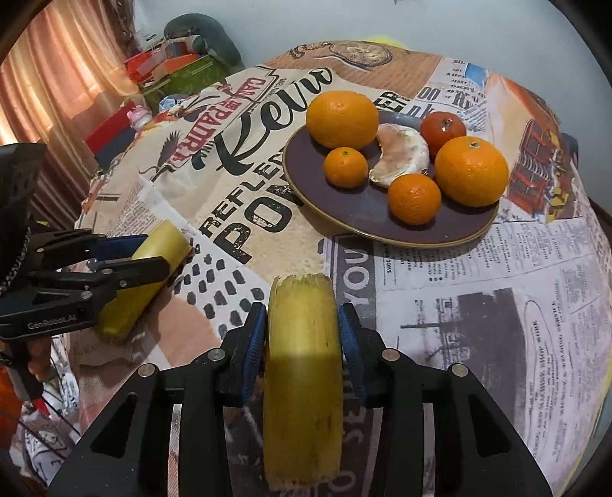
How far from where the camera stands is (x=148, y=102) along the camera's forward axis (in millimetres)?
1083

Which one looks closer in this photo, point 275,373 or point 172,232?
point 275,373

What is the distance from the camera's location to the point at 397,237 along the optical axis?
0.136 m

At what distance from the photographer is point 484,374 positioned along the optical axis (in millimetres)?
95

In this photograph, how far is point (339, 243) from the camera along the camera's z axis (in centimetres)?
16.0

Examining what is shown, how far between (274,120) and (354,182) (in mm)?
173

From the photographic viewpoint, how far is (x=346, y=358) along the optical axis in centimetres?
9.1

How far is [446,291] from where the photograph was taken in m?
0.129

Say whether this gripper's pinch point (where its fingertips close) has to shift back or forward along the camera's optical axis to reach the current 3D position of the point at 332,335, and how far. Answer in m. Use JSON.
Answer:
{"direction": "back", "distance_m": 0.027}

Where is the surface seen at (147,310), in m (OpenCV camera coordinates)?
(-0.117, 0.044, 0.153)

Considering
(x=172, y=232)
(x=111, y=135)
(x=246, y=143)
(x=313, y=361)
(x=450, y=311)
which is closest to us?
(x=313, y=361)

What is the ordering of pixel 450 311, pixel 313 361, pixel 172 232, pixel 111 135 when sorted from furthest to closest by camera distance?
pixel 111 135 → pixel 172 232 → pixel 450 311 → pixel 313 361

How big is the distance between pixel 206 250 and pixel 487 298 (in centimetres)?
21.0

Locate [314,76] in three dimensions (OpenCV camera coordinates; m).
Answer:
(0.024, -0.277, 0.295)

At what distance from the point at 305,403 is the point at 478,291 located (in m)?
0.130

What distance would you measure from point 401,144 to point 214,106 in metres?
0.274

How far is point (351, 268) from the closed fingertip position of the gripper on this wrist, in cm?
4.6

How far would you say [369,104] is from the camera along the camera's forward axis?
171mm

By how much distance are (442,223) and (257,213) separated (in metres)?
0.143

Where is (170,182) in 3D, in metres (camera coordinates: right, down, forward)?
(-0.141, -0.078, 0.225)

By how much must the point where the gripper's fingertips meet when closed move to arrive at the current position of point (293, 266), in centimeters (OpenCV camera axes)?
(-0.5, -2.8, 2.7)

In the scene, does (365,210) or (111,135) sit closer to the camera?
(365,210)

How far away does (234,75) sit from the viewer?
0.342m

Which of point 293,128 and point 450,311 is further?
point 293,128

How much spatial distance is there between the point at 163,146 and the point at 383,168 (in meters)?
0.293

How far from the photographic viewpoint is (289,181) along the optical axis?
16.6cm

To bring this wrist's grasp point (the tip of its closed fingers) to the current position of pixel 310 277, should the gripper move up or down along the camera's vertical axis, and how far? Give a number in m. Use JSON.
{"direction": "up", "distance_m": 0.024}
